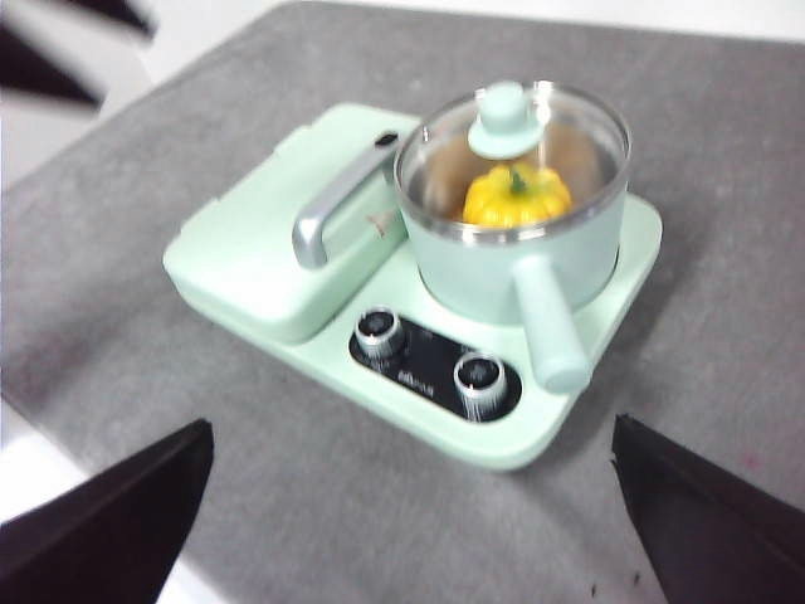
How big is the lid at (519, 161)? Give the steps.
Actual span ≈ 15.4 cm
Edges: (395, 166), (628, 157)
Apparent span = √((628 − 395)² + (166 − 157)²) = 233 px
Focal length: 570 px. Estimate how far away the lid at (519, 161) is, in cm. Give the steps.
Distance from the camera = focal length × actual span / apparent span = 570 × 15.4 / 233 = 37.7 cm
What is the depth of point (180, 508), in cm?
10.8
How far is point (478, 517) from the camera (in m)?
0.37
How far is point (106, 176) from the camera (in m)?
0.76
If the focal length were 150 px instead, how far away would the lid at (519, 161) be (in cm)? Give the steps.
Distance from the camera = focal length × actual span / apparent span = 150 × 15.4 / 233 = 9.9 cm
